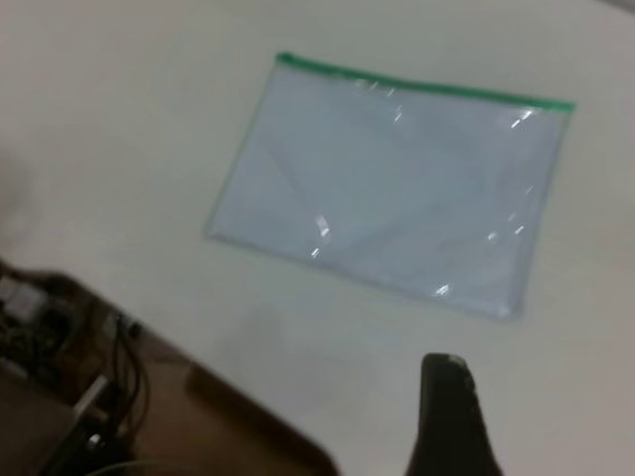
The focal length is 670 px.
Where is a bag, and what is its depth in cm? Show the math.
Position in the image: (398, 183)
Edge pixels: (245, 136), (541, 213)
Span in pixels = sqrt((541 - 245)**2 + (213 - 136)**2) = 306 px
Actual span ~ 30.7 cm
Distance from the camera = focal length * actual span / span in pixels = 670 * 30.7 / 306 = 67.2 cm
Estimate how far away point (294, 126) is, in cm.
70.6
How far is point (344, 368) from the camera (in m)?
0.600
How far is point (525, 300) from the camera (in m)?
0.606
